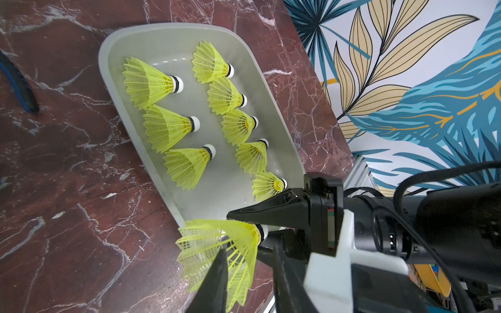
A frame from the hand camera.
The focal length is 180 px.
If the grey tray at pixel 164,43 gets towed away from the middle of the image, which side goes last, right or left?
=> right
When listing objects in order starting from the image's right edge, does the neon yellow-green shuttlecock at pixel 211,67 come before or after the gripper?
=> after
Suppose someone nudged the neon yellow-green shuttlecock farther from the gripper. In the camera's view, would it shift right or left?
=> left
